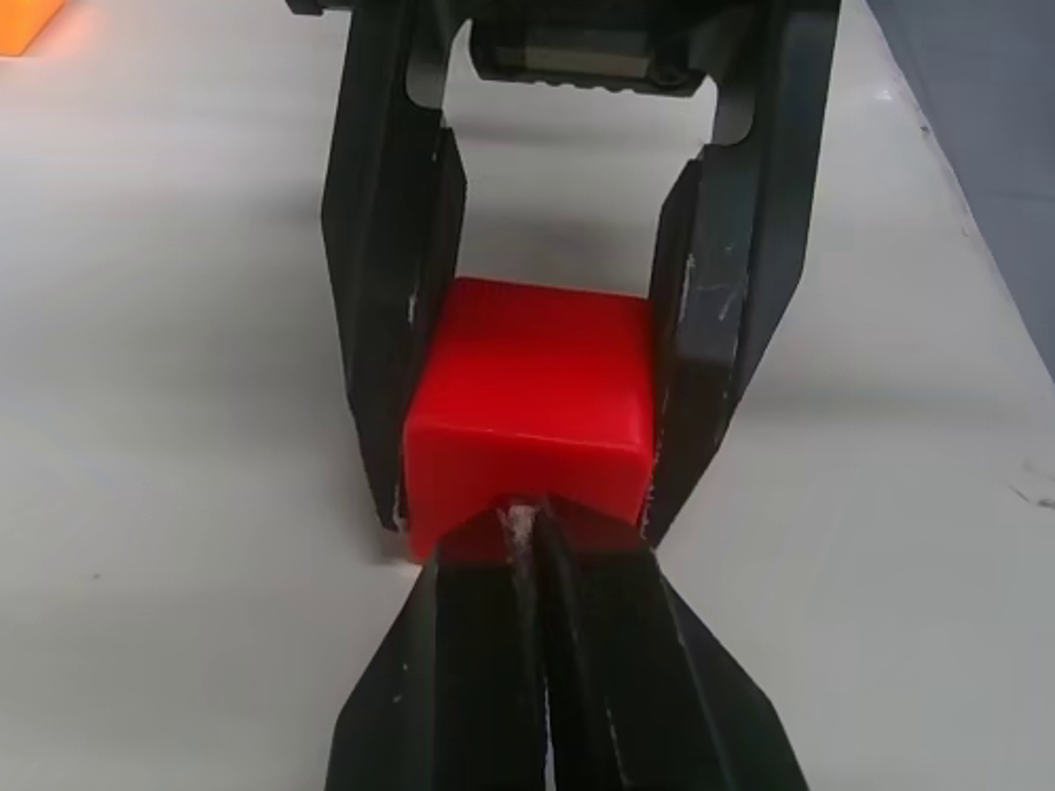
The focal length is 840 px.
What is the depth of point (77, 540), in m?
0.118
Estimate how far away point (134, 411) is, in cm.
13.2
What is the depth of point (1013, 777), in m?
0.100
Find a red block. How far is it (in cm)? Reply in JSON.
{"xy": [535, 400], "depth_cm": 9.9}
